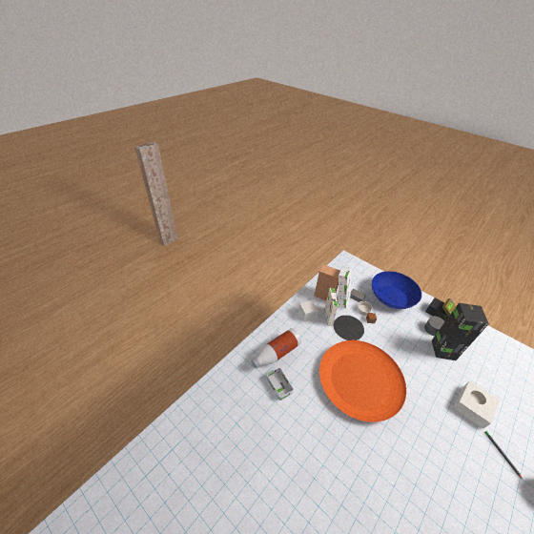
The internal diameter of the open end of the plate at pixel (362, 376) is 0.25 m.
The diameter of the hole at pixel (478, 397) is 0.04 m.
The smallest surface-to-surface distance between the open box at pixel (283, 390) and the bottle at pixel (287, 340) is 0.02 m.
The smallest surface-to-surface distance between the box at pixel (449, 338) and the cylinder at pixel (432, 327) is 0.02 m.
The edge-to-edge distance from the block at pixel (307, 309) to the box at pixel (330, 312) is 0.04 m.
